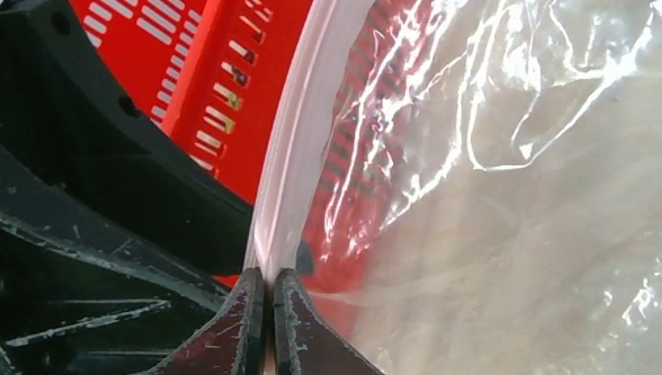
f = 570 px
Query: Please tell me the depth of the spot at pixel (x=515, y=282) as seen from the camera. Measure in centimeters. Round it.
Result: About 39 centimeters from the camera.
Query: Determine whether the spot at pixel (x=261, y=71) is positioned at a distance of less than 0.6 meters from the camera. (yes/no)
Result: Yes.
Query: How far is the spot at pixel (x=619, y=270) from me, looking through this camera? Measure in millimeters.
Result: The camera is 353 millimeters from the spot at pixel (x=619, y=270).
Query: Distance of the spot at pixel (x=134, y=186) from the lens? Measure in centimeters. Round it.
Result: Approximately 18 centimeters.
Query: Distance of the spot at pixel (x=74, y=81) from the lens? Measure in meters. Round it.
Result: 0.17 meters, roughly.
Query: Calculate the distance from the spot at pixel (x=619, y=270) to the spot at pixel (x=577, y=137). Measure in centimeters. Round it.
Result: roughly 10 centimeters
